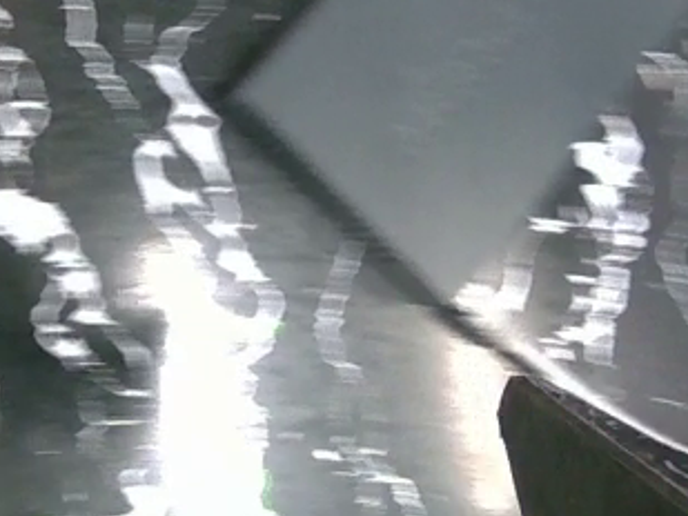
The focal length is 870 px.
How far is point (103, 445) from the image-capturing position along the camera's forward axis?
26.8 centimetres

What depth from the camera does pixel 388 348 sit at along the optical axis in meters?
0.308

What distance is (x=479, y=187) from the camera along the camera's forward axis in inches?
11.59

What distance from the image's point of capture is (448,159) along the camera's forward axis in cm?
29.0

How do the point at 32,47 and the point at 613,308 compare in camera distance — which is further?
the point at 613,308

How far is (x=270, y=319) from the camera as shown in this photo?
0.954 ft

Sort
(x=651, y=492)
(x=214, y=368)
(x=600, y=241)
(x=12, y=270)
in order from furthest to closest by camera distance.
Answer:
(x=600, y=241), (x=214, y=368), (x=12, y=270), (x=651, y=492)

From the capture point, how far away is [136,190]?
0.274m

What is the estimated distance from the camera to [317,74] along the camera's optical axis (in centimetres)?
27.1

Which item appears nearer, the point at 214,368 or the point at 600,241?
the point at 214,368

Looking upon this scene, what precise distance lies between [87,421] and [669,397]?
229 mm

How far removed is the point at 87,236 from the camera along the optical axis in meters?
0.267

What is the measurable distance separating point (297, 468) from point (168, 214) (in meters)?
0.096

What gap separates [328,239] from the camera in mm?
300

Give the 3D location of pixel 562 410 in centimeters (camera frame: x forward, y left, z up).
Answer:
(12.8, -3.1, -2.2)

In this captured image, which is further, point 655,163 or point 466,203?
point 655,163

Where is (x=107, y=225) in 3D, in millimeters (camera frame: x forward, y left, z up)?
(270, 75, 10)

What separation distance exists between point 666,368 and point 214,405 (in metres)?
0.187

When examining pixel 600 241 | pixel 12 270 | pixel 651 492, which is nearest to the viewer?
pixel 651 492

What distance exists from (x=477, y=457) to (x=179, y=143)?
156 millimetres

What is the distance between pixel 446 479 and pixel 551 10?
16.9cm

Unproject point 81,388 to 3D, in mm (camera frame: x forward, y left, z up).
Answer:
(265, 82, -41)

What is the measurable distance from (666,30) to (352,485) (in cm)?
20.0
